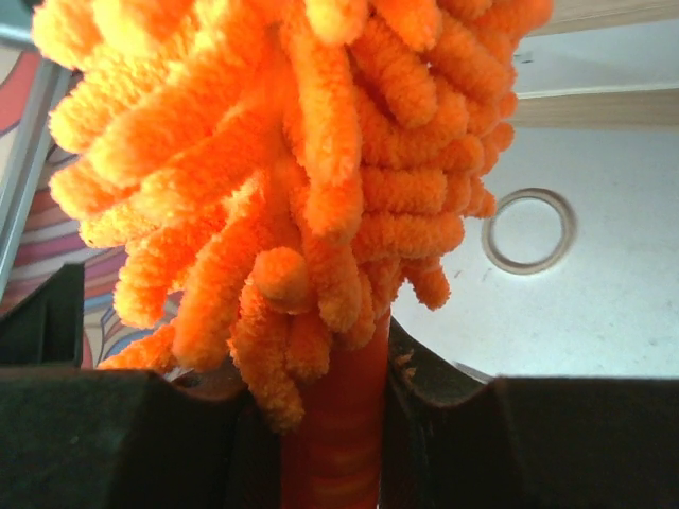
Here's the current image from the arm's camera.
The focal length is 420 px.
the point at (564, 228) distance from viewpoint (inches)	17
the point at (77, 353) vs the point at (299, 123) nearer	point at (299, 123)
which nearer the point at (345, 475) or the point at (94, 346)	point at (345, 475)
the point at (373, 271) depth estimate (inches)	3
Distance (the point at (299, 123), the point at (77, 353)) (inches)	12
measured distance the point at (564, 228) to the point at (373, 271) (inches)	16
